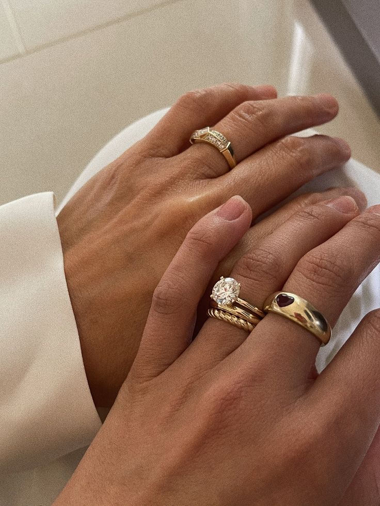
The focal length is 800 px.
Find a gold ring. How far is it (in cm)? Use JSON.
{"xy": [299, 313], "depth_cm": 22.1}
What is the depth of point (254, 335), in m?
0.222
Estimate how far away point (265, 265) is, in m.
0.233
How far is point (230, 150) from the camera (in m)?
0.267
